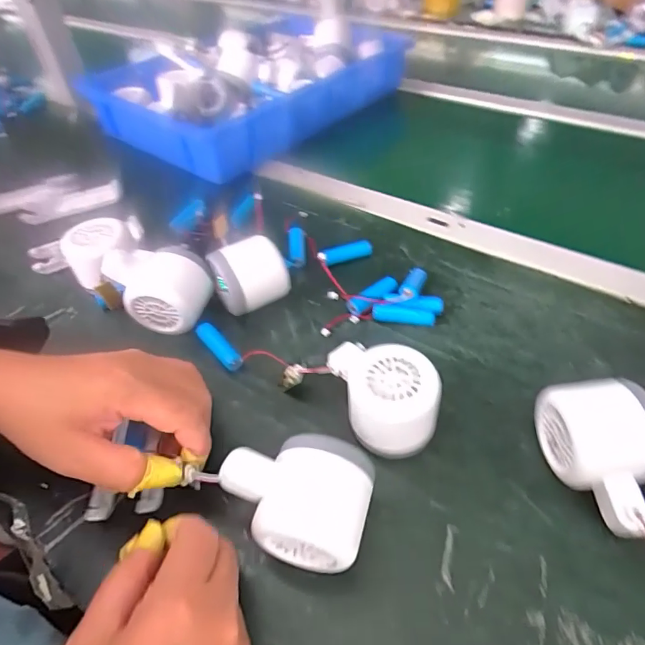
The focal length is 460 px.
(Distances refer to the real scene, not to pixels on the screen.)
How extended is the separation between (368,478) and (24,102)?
857mm

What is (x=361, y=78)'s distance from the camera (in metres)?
0.630

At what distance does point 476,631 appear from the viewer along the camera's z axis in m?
0.244

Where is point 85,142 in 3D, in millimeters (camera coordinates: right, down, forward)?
(-364, -282, 721)

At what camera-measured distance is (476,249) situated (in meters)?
0.452

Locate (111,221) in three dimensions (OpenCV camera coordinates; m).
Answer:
(-0.196, -0.095, 0.438)

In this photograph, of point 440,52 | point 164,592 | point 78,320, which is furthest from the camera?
point 440,52

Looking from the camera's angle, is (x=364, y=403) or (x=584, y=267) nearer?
(x=364, y=403)

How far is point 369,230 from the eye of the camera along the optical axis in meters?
0.484

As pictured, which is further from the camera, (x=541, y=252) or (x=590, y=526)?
(x=541, y=252)

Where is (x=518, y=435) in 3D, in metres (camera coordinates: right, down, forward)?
(0.138, 0.078, 0.315)

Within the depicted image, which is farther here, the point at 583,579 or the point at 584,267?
the point at 584,267

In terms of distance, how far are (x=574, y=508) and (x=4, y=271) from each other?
1.797 ft

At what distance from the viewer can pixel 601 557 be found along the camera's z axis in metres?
0.258

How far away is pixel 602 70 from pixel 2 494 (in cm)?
114.0

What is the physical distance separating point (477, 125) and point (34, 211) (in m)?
0.625

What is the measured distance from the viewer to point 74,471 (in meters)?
0.262

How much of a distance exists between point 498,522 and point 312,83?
0.556m

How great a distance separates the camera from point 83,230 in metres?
0.437

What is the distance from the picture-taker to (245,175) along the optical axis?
59.2cm

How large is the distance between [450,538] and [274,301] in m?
0.240

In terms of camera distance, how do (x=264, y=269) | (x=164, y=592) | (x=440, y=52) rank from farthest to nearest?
1. (x=440, y=52)
2. (x=264, y=269)
3. (x=164, y=592)

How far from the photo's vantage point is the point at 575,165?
668mm
